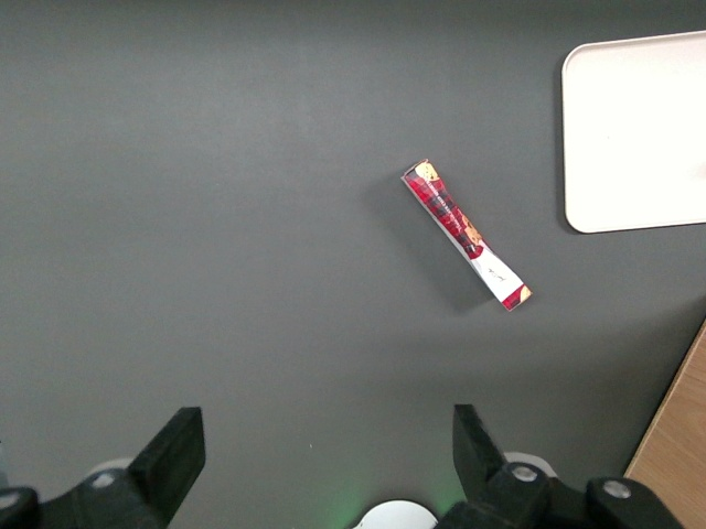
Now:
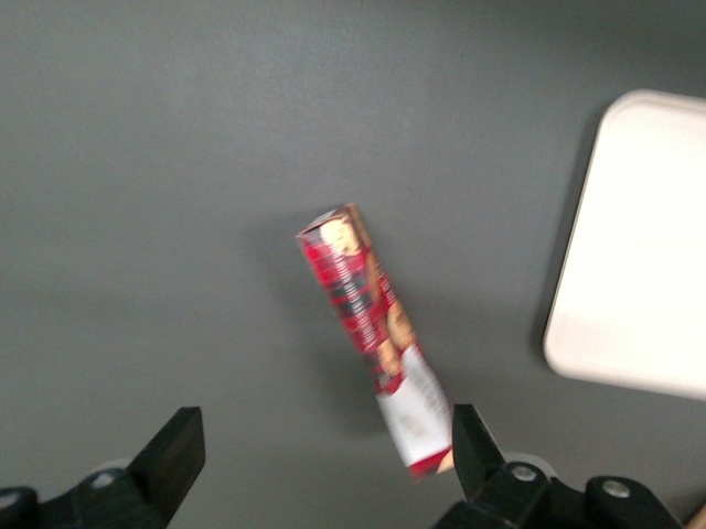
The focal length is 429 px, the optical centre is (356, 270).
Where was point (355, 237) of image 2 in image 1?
[435, 170]
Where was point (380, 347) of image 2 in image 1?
[465, 230]
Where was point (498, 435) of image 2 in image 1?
[554, 289]
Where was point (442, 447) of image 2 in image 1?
[520, 284]
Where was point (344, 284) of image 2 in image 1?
[436, 197]
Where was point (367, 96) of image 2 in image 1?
[415, 93]
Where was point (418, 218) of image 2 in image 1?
[464, 158]
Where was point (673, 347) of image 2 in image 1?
[655, 198]
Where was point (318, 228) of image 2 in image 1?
[413, 170]
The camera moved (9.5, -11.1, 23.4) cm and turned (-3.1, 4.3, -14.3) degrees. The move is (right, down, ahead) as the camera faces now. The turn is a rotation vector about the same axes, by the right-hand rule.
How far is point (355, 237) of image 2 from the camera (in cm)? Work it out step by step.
Same point in image 1: (435, 170)
Lens distortion: small
Corrected for the turn = (435, 170) rotated by (3.1, -4.3, 14.3) degrees = (428, 166)
Disparity in x = 428 − 355 = 73 px
Pixels from centre = 428 − 356 = 72 px
Depth = (focal length × move right − pixels from centre × move ahead) ÷ disparity = (429 × 9.5 − 72 × 23.4) ÷ 73 = (4075.5 − 1684.8) ÷ 73 = 2390.7 ÷ 73 = 32.7 cm
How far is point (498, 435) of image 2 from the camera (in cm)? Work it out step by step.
Same point in image 1: (554, 289)
Lens distortion: small
Corrected for the turn = (554, 289) rotated by (3.1, -4.3, 14.3) degrees = (508, 309)
Disparity in y = 309 − 435 = -126 px
Pixels from centre = 309 − 270 = 39 px
Depth = (focal length × move down − pixels from centre × move ahead) ÷ disparity = (429 × (-11.1) − 39 × 23.4) ÷ (-126) = (-4761.9 − 912.6) ÷ (-126) = -5674.5 ÷ (-126) = 45.0 cm
